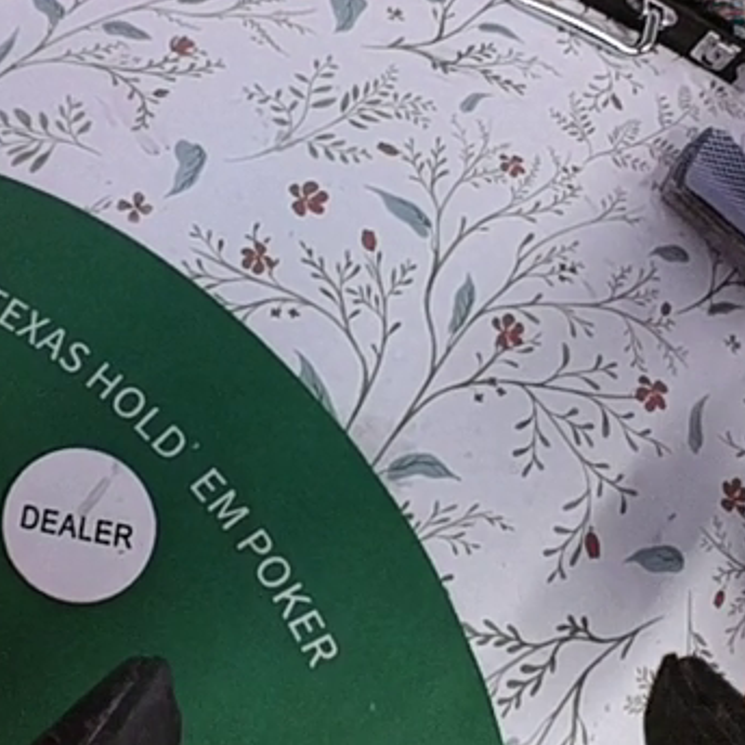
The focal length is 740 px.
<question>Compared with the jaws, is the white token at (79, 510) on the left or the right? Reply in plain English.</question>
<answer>Horizontally, the white token at (79, 510) is offset from the gripper to the left.</answer>
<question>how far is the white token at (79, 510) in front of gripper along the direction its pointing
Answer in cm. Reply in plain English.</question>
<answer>Depth-wise, along the approach, the white token at (79, 510) lies in front of the fingers by 9.6 centimetres.</answer>
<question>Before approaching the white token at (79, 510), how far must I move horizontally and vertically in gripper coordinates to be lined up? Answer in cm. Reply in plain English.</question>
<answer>To center the white token at (79, 510) on the tool axis, the gripper moves 10.1 centimetres left and 5.0 centimetres down.</answer>
